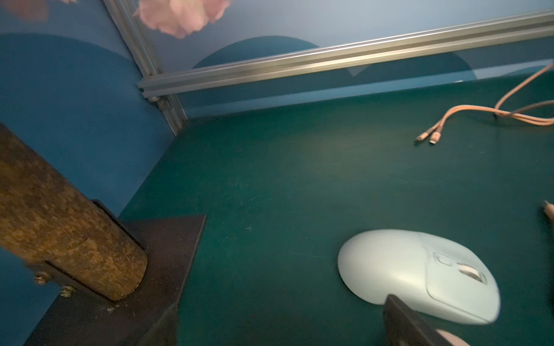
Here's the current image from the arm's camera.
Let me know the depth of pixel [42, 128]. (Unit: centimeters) Approximately 28.1 cm.
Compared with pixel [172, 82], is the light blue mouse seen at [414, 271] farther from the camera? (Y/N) N.
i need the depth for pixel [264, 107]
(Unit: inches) 18.4 in or so.
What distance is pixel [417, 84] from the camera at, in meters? Maybe 0.408 m.
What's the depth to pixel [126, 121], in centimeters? 40.2 cm, roughly.
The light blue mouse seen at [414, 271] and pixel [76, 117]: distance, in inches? Straight line: 18.6 in.
